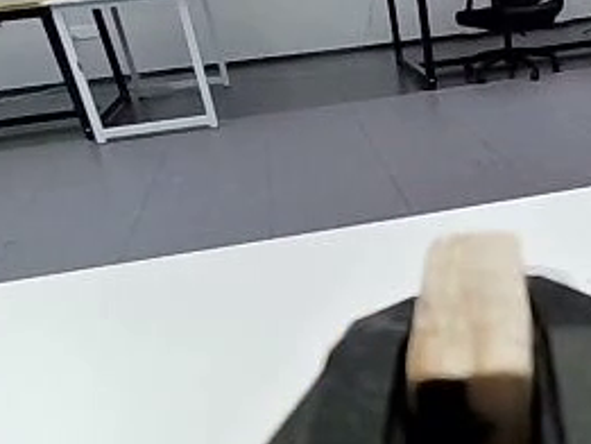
> Please report how much more distance separates the camera from the point at <367, 252> than from the bar seen at <469, 300>.
Something like 30.2 centimeters.
> Can you tell me which is farther away, the point at <467, 306> or the point at <216, 347>?
The point at <216, 347> is the more distant one.
> how far between the point at <216, 347> and the bar seen at <469, 300>
approx 25.0 centimeters
> At what distance from the camera does the point at <560, 352> appear?
Somewhere near 6.8 centimeters.
